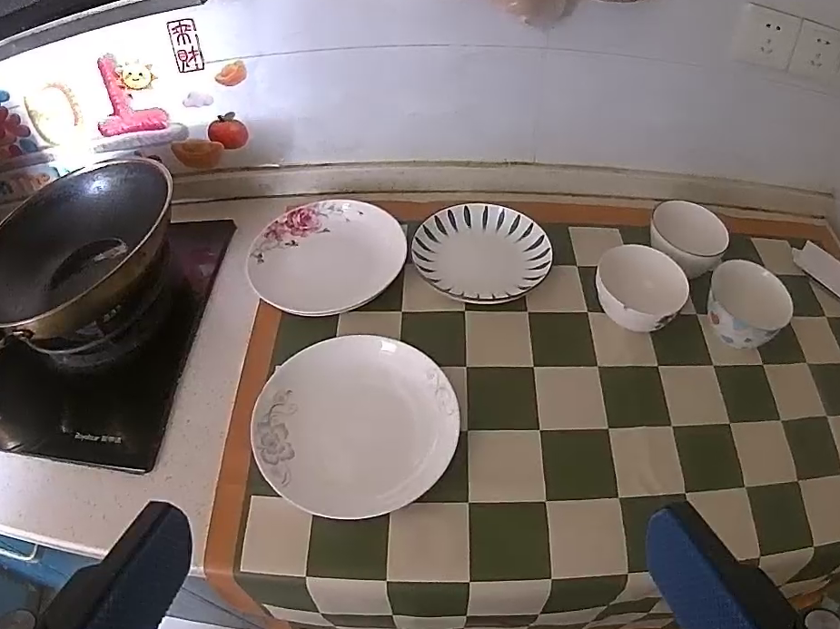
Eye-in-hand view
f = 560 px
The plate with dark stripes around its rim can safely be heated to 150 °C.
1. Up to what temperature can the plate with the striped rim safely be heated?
150 °C
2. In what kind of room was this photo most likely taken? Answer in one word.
Kitchen
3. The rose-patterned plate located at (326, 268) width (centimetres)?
21.6 cm.
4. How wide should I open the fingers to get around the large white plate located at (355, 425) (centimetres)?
21.6 cm.
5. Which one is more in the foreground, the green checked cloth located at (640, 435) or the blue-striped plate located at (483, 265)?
The green checked cloth.
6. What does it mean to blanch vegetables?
Boil briefly, then cool quickly
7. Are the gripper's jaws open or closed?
Open
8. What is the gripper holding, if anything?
Nothing
